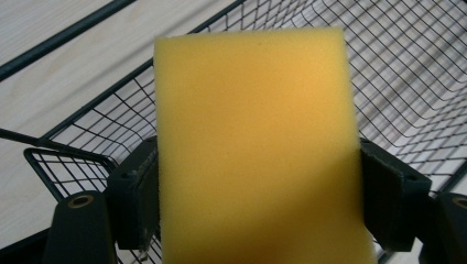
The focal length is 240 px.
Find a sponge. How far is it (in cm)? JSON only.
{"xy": [253, 149], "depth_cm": 7.2}
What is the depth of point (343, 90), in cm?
7.4
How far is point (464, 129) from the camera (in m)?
0.209
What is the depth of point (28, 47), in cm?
20.3
